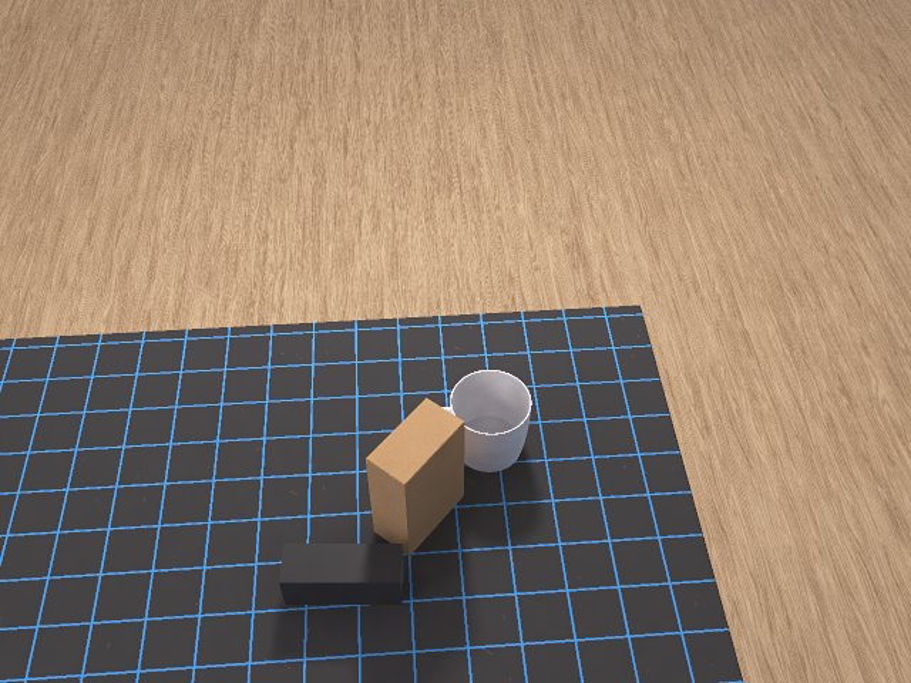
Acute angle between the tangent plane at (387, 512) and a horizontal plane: 90°
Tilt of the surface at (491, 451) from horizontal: 87°
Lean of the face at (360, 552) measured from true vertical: 90°
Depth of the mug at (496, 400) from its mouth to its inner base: 2.7 inches
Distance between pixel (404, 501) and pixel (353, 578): 3.3 inches
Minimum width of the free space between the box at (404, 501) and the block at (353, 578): 0.4 inches
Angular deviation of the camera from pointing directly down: 41°
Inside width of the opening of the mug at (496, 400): 3.0 inches
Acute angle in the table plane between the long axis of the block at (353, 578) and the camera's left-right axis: 0°
